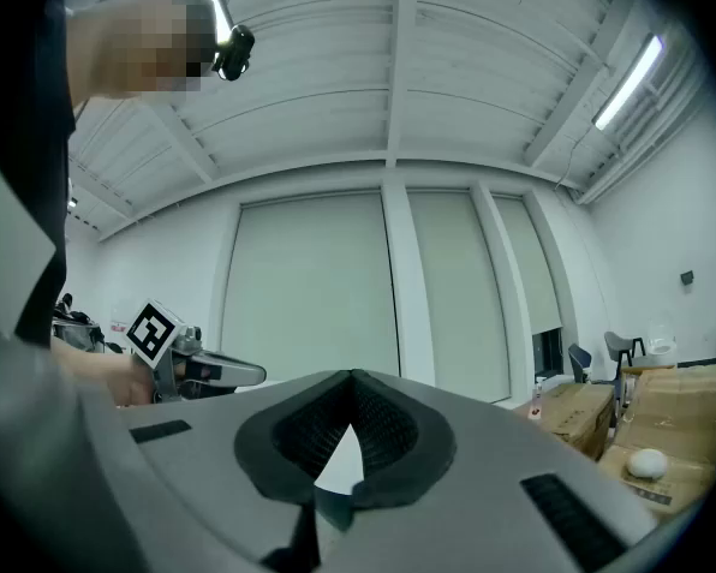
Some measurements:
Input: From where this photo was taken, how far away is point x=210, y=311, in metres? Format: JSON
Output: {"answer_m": 1.33}
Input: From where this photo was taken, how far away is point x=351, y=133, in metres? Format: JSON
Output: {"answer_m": 1.42}
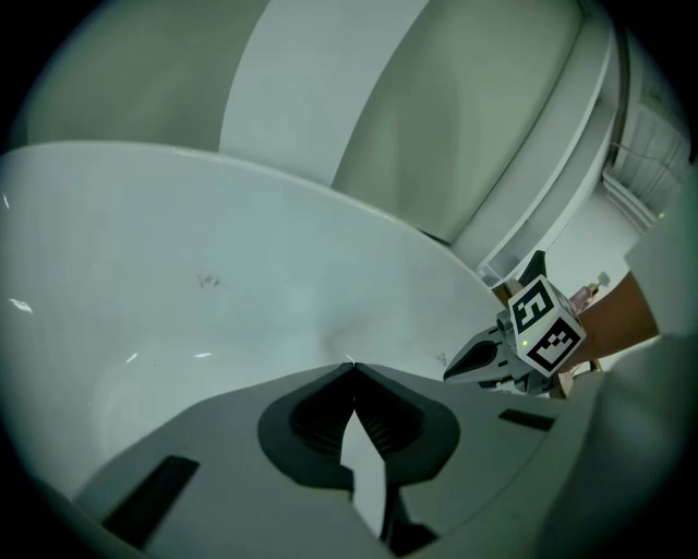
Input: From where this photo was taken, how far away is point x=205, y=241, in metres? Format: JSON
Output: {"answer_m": 0.22}
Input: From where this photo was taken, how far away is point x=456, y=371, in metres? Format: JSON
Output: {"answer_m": 0.19}
